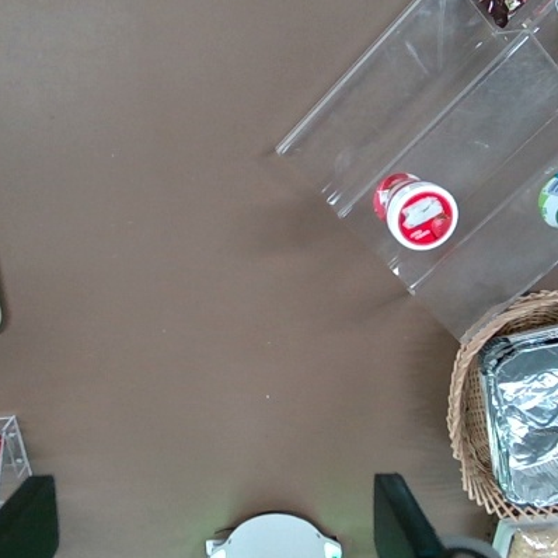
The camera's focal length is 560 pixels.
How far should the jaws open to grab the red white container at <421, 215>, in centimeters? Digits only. 4.9
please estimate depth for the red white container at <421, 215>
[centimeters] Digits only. 42.9
